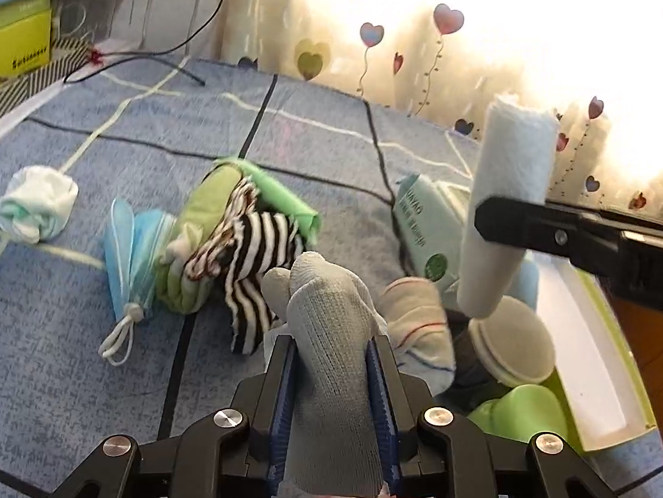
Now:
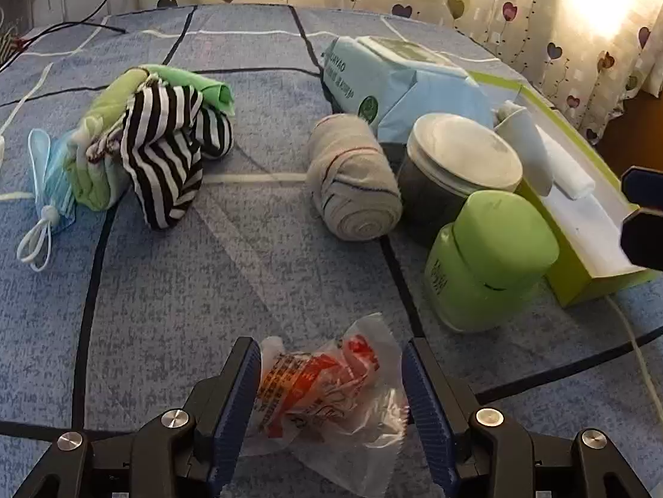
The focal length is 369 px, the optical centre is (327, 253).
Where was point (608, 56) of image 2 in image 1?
[641, 197]
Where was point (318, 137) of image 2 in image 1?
[396, 298]
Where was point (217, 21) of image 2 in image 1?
[297, 103]
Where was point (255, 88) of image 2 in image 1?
[332, 206]
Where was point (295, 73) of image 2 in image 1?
[370, 198]
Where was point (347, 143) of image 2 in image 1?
[423, 316]
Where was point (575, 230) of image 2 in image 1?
[578, 396]
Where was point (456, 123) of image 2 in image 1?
[512, 309]
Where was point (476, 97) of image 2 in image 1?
[530, 271]
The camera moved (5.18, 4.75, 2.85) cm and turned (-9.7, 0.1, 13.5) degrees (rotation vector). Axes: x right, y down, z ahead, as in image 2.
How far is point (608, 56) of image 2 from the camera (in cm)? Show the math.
Match in image 1: (641, 197)
Lens distortion: too large to triangulate
Depth by eye: about 66.7 cm
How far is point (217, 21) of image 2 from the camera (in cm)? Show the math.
Match in image 1: (297, 103)
Lens distortion: too large to triangulate
Depth by eye: about 43.6 cm
